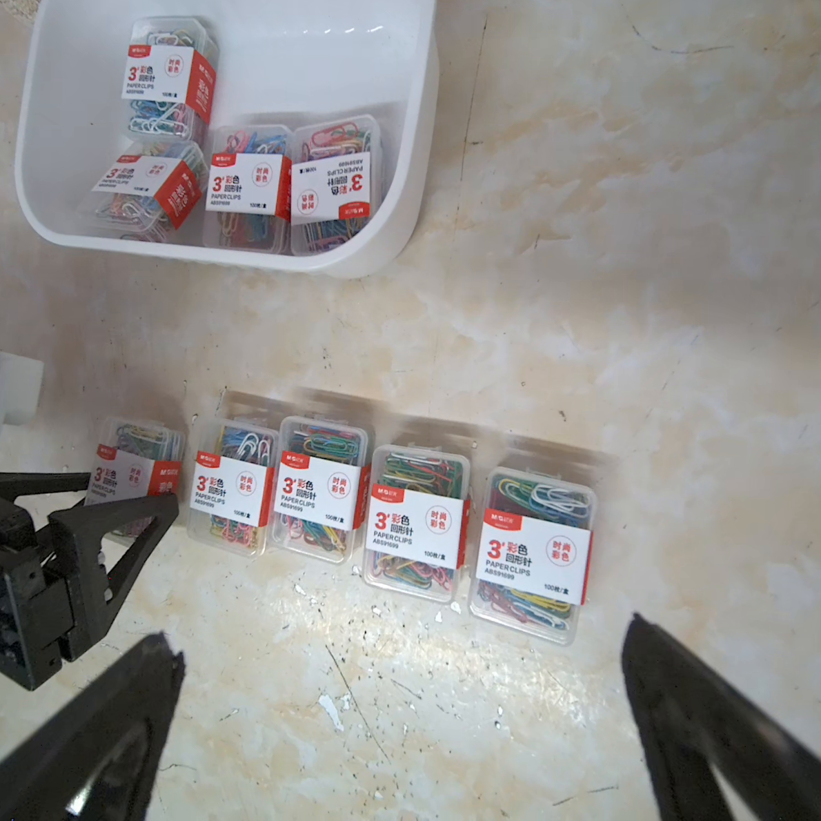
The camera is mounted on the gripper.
The white storage box located at <312, 63> sits on which side of the fingers, left or right?
[a] left
[b] right
a
Does the TCP fall short of the white storage box located at <312, 63> after 500 mm along its heading?
[a] Yes
[b] No
b
The white storage box located at <312, 63>: does the gripper go up or down in its camera picture to point straight at it?
[a] down
[b] up
b
